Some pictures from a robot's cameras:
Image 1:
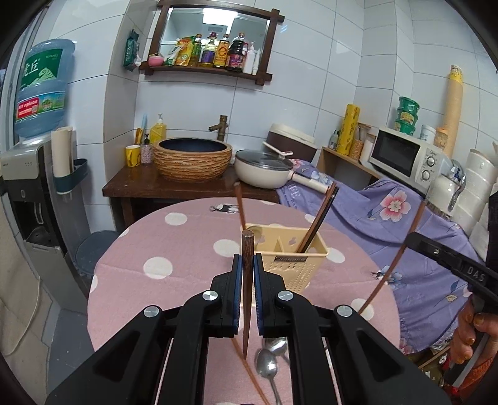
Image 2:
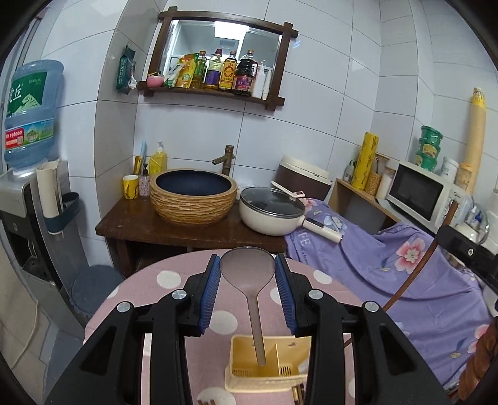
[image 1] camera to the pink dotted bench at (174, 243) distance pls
About 18.4 in
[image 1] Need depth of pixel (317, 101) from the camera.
About 43.7 in
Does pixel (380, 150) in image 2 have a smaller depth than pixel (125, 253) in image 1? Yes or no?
No
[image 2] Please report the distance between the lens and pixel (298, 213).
About 29.3 in
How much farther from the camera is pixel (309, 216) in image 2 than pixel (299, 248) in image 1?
17.4 in
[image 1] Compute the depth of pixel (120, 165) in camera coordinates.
About 32.0 in
